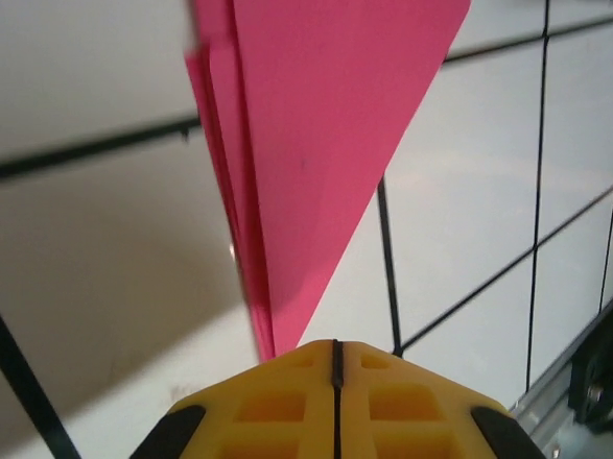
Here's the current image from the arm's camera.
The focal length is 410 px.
Which way is the pink sheet located at (324, 52) from the fingertips, left or right, and how far?
Answer: left: 0.4 cm
How far is the pink sheet located at (324, 52) in front of your fingers, counting only the gripper's forward direction?
Answer: 4.4 cm
Please report the up or down distance, in the wrist camera image, between the gripper's pointing line and the pink sheet located at (324, 52).
Answer: up: 6.2 cm
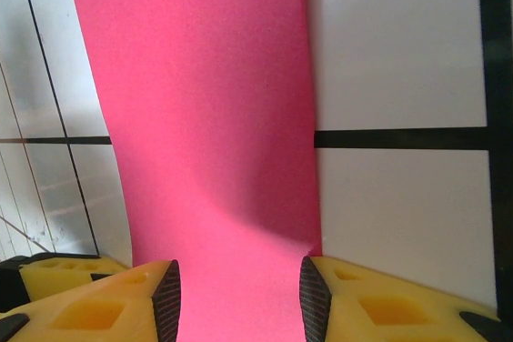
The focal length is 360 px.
Which way is the pink sheet located at (192, 8) from the fingertips, left or right, and how far?
Answer: left: 1.4 cm
How far is the pink sheet located at (192, 8) in front of your fingers, counting only the gripper's forward direction?
Answer: 3.7 cm
Please report the up or down distance, in the wrist camera image, between the gripper's pointing line and the pink sheet located at (192, 8).
Answer: up: 6.2 cm
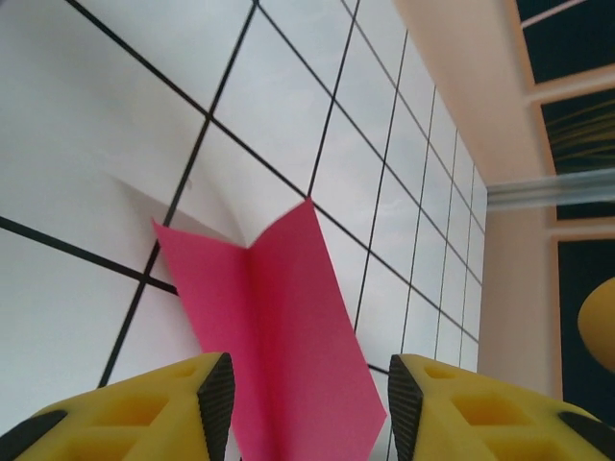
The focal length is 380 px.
Which way is the pink paper located at (263, 303) from the fingertips, left or right, and how far?
Answer: left: 2.6 cm
How far is the pink paper located at (263, 303) in front of your fingers, counting only the gripper's forward direction?
Answer: 10.5 cm
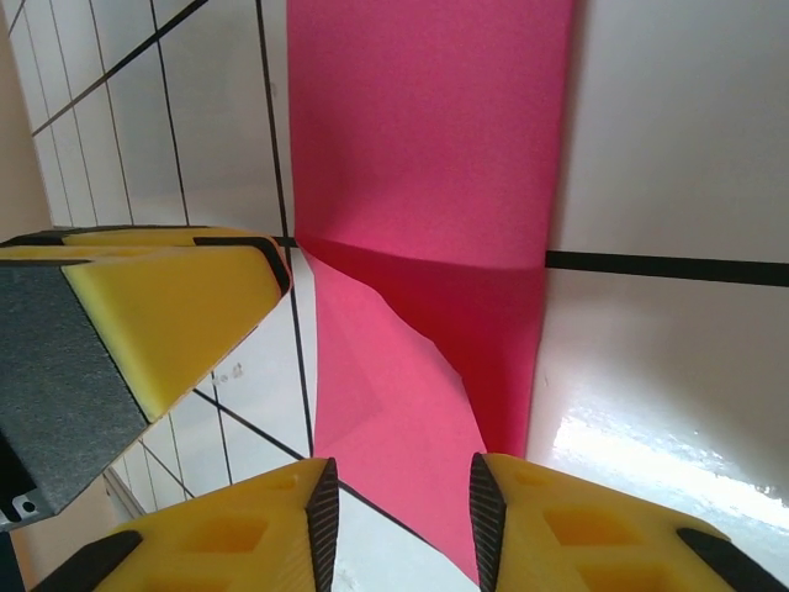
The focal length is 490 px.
Which way is the pink sheet located at (425, 101) from the fingertips, left or right, and how far?
Answer: right: 0.6 cm
How far is the pink sheet located at (425, 101) in front of your fingers, counting only the gripper's forward direction?
Answer: 6.9 cm
